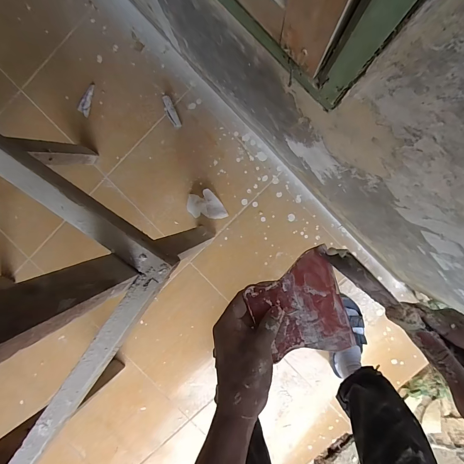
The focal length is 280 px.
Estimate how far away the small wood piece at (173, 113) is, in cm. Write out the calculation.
Endpoints: (164, 94), (178, 128)
Actual size ≈ 11.7 cm
Size in pixels = √((178 − 164)² + (128 − 94)²) = 37 px
Depth = focal length × actual size ÷ size in pixels = 280 × 11.7 ÷ 37 = 88.5 cm
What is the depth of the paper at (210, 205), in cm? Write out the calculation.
Endpoints: (186, 209), (225, 209)
Actual size ≈ 12.9 cm
Size in pixels = 225 − 186 = 39 px
Depth = focal length × actual size ÷ size in pixels = 280 × 12.9 ÷ 39 = 92.6 cm
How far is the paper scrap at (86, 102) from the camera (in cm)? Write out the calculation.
Endpoints: (92, 82), (85, 117)
Actual size ≈ 11.6 cm
Size in pixels = √((92 − 85)² + (117 − 82)²) = 36 px
Depth = focal length × actual size ÷ size in pixels = 280 × 11.6 ÷ 36 = 90.2 cm
